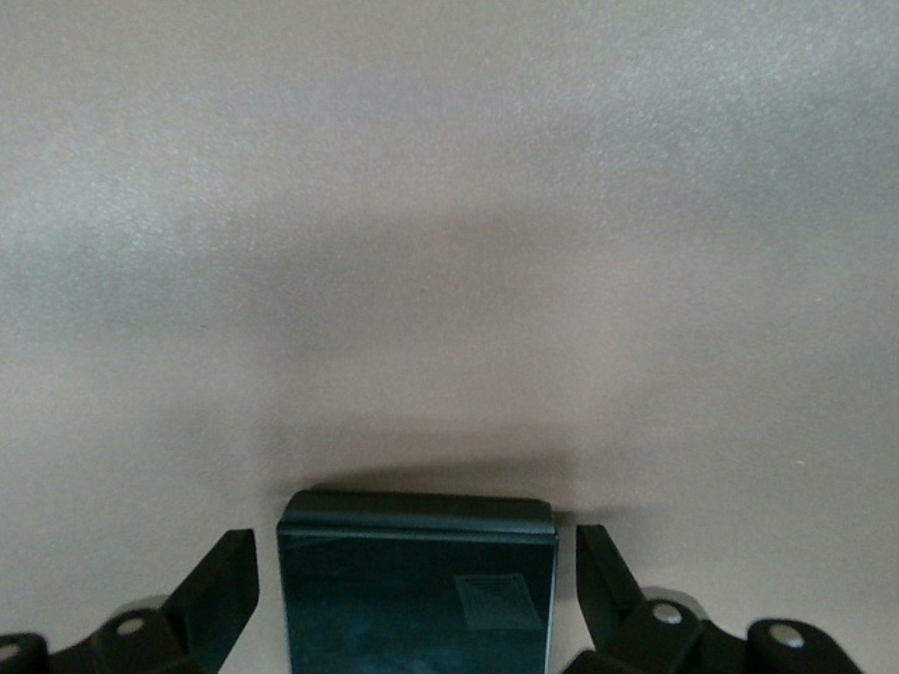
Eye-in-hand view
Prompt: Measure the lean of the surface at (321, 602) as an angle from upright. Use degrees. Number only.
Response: 87

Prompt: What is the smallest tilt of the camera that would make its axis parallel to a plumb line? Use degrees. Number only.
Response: 15

